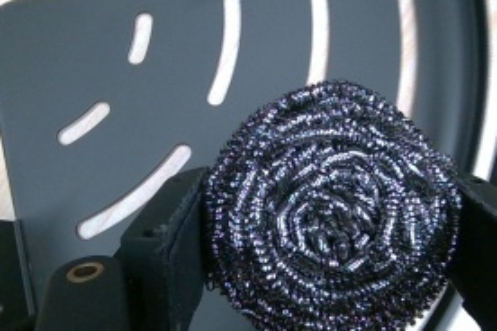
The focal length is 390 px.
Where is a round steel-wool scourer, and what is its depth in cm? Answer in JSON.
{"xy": [334, 196], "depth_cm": 8.1}
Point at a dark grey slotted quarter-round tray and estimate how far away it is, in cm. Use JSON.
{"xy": [62, 31], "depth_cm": 17.8}
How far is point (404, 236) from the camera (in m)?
0.082
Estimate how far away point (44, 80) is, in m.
0.173
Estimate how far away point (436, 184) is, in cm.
8.5
